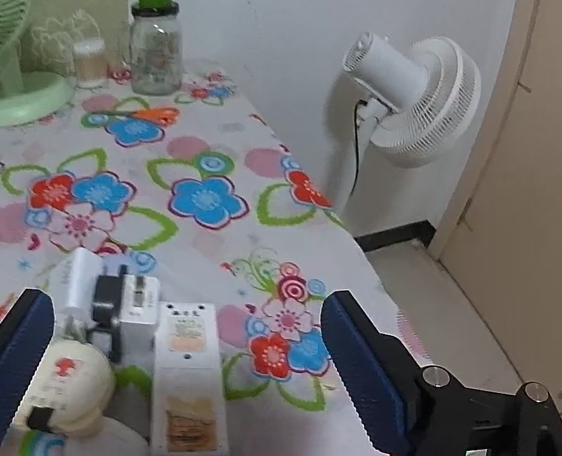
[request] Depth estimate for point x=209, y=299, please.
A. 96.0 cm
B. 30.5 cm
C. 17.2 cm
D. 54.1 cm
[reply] B
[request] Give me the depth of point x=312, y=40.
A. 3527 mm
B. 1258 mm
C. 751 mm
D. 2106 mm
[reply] C
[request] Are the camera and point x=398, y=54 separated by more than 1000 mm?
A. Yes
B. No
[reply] B
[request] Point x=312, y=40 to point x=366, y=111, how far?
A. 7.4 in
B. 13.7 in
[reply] A
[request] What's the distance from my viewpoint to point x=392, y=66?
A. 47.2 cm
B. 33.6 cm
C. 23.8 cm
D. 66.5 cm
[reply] D
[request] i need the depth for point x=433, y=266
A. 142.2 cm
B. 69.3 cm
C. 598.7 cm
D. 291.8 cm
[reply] A
